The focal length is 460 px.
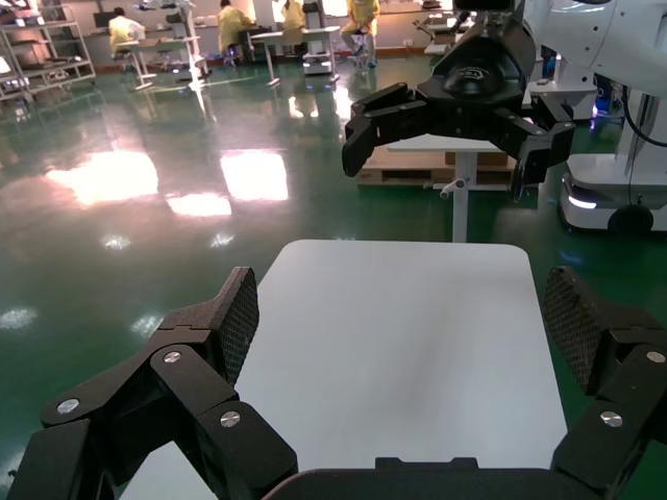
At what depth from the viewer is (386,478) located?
70 mm

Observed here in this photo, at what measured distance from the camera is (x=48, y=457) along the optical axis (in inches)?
3.27

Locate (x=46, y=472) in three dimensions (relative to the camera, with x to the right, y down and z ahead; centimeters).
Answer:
(-4.9, 3.8, 8.0)

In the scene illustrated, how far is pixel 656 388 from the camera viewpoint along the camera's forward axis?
0.09 m

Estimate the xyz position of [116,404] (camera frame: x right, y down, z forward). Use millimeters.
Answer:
(-46, 33, 100)

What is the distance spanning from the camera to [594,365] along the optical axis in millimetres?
117

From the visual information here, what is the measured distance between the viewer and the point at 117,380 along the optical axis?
0.340 feet

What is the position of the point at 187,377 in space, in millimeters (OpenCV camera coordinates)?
(-32, 28, 101)

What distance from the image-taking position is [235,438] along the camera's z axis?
8.4 centimetres

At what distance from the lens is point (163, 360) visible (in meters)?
0.11

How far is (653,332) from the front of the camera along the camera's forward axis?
0.11m

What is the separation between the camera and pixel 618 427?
7.8 centimetres
